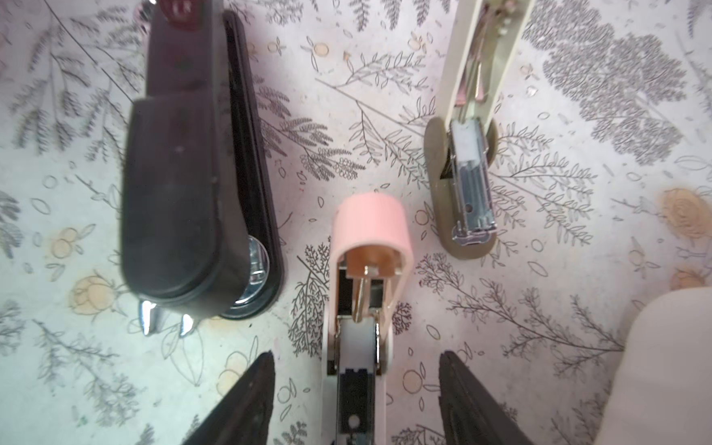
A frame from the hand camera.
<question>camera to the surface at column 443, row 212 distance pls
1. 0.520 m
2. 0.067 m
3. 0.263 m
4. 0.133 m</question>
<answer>4. 0.133 m</answer>
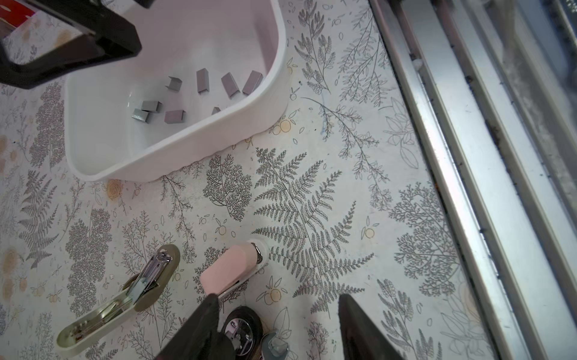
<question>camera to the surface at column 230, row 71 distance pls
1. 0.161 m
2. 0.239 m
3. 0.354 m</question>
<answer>2. 0.239 m</answer>
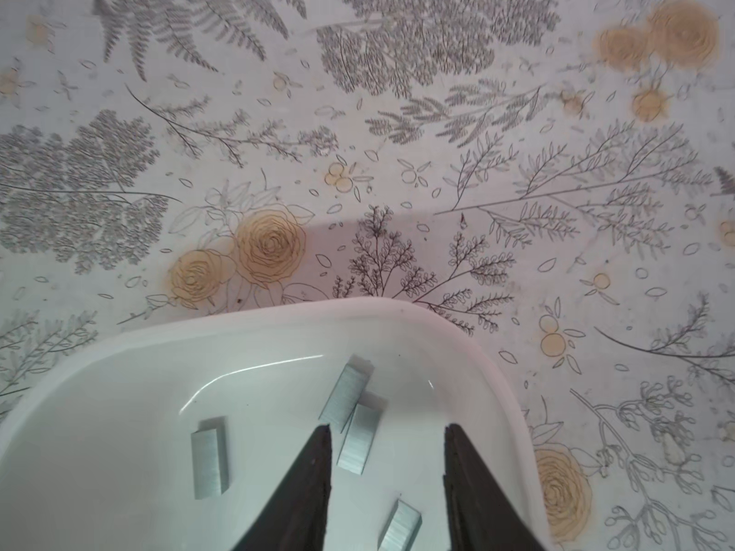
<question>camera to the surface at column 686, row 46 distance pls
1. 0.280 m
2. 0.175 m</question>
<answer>2. 0.175 m</answer>
